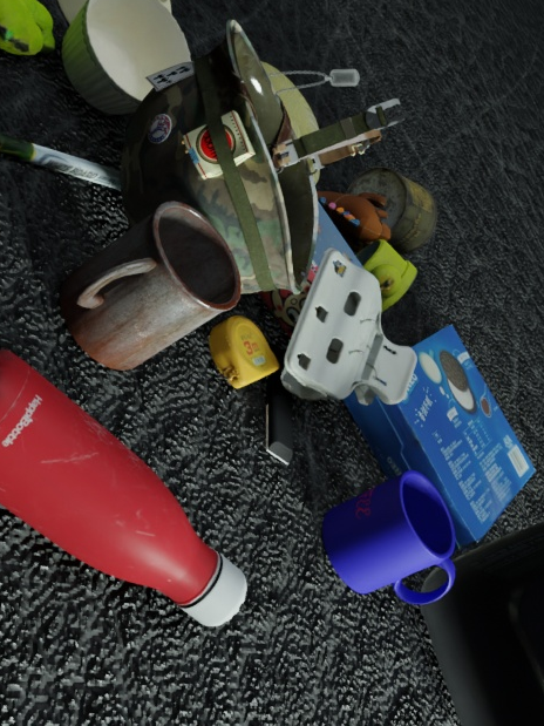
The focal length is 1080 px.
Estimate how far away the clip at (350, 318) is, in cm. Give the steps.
Edges: (335, 250), (335, 400)
Actual span: about 13.7 cm
Span in the image = 400 - 250 = 150 px
Distance from the camera = focal length * actual span / span in the image = 1080 * 13.7 / 150 = 98.6 cm
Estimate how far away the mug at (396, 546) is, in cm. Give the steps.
Edges: (321, 539), (455, 539)
Actual span: about 11.6 cm
Span in the image = 455 - 321 = 134 px
Distance from the camera = focal length * actual span / span in the image = 1080 * 11.6 / 134 = 93.5 cm
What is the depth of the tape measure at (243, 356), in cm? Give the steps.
Edges: (223, 320), (257, 381)
Actual span: about 6.0 cm
Span in the image = sqrt((257 - 223)^2 + (381 - 320)^2) = 70 px
Distance from the camera = focal length * actual span / span in the image = 1080 * 6.0 / 70 = 92.6 cm
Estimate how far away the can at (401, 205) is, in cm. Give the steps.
Edges: (367, 170), (427, 242)
Actual span: about 11.2 cm
Span in the image = sqrt((427 - 367)^2 + (242 - 170)^2) = 94 px
Distance from the camera = focal length * actual span / span in the image = 1080 * 11.2 / 94 = 128.7 cm
